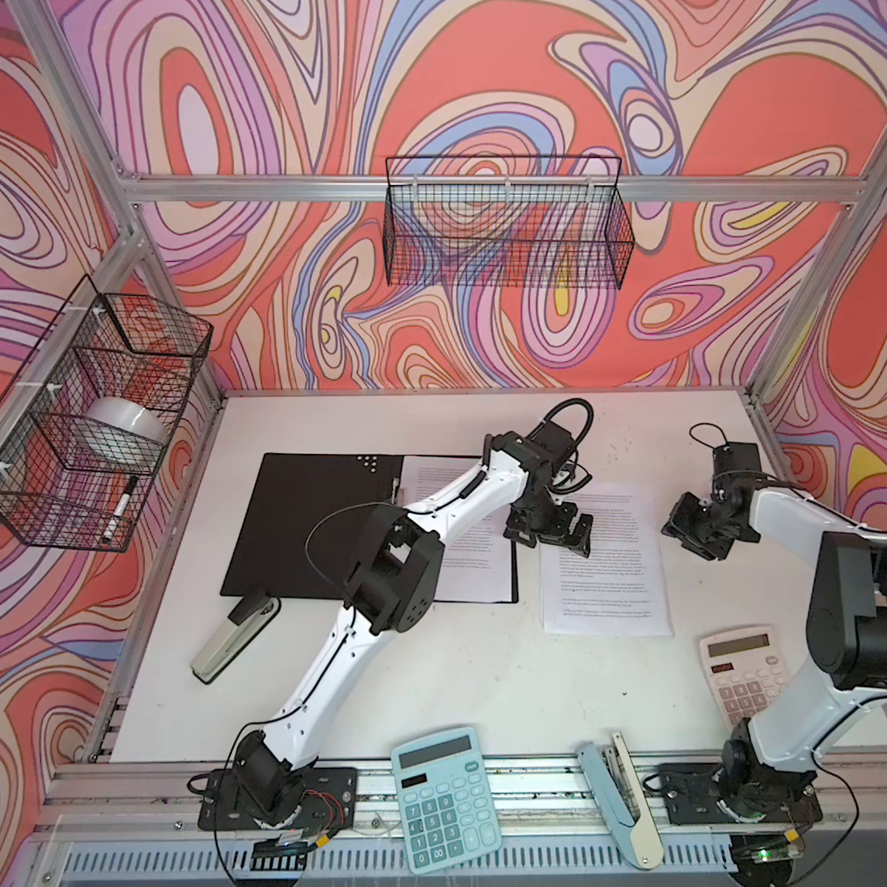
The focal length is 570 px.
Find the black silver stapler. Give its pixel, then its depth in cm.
(227, 645), 84.6 cm
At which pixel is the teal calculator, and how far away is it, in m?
(445, 799), 0.729 m
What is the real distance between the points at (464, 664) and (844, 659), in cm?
51.9
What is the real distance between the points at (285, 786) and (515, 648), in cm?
37.5
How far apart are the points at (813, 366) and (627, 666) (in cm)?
69.6
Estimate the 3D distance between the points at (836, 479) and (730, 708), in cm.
48.1
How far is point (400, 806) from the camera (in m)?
0.726
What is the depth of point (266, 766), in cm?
65.0
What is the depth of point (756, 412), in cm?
127.2
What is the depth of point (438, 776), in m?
0.748
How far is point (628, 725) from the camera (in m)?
0.817
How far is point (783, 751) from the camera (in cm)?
61.7
